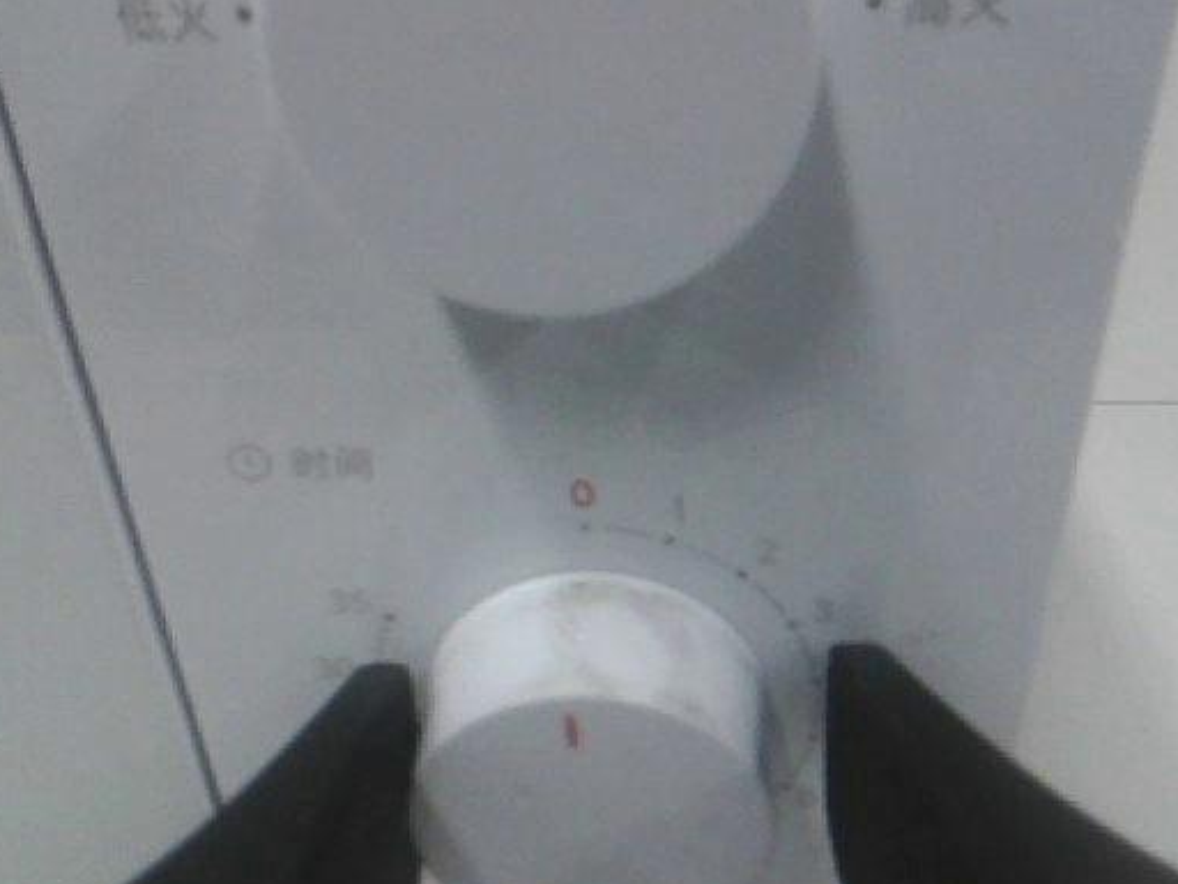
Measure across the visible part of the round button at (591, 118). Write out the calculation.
Real span: about 3.6 cm
Opposite edges: (284, 118), (811, 118)
Span in the image = 811 - 284 = 527 px
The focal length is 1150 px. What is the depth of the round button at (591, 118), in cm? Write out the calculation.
Distance = focal length * real span / span in the image = 1150 * 3.6 / 527 = 7.9 cm
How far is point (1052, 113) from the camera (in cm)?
9.4
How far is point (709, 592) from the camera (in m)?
0.117
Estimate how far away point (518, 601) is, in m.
0.115
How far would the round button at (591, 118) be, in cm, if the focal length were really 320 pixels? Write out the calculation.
Distance = focal length * real span / span in the image = 320 * 3.6 / 527 = 2.2 cm
